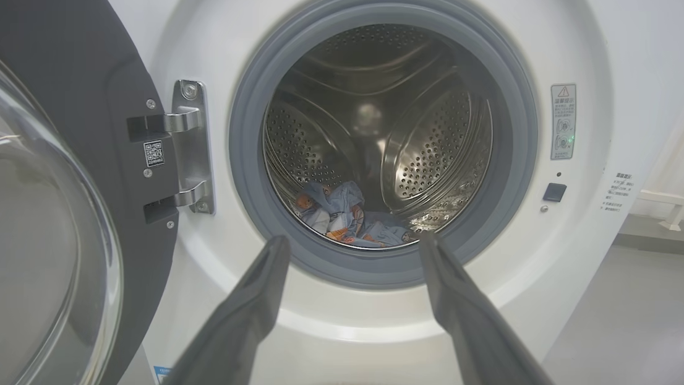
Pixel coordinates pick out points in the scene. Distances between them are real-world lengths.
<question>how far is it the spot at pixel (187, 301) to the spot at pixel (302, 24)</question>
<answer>33.4 cm</answer>
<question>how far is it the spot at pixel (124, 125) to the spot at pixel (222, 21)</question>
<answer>11.8 cm</answer>
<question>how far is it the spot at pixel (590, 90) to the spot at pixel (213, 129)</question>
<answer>37.6 cm</answer>
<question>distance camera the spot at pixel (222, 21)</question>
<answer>25.9 cm</answer>
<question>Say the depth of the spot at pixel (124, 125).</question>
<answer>22.2 cm</answer>
